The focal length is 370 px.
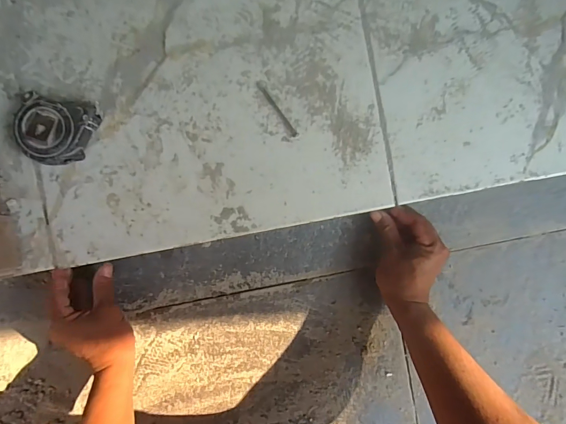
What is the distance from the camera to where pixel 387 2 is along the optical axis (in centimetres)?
45.6

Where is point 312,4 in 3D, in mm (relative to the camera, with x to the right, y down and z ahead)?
(33, -240, 446)

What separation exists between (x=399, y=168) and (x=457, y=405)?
0.848ft

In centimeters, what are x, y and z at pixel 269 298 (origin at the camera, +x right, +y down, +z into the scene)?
(-1.8, 11.3, 47.1)

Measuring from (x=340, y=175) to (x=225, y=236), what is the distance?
0.152 meters

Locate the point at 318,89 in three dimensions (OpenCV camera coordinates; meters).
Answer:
(0.039, -0.142, 0.441)

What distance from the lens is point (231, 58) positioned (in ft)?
1.408

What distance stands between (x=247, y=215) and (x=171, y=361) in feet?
0.715

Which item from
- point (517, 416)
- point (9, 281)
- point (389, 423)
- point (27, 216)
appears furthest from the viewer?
point (389, 423)

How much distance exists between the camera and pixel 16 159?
39.6 cm

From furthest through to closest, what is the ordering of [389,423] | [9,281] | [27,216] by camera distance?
1. [389,423]
2. [9,281]
3. [27,216]

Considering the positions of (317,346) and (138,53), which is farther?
(317,346)

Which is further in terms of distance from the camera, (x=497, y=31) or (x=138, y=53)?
(x=497, y=31)

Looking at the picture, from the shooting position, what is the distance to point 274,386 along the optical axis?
1.543ft

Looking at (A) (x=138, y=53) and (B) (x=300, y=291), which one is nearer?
(A) (x=138, y=53)

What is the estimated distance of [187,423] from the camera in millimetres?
457

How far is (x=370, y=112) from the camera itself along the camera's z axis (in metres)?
0.446

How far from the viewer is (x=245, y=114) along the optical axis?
42.8cm

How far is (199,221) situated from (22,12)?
12.12 inches

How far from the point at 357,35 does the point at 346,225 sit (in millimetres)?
227

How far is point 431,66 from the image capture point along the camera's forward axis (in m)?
0.459

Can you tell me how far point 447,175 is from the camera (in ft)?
1.489

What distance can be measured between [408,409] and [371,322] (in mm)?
130
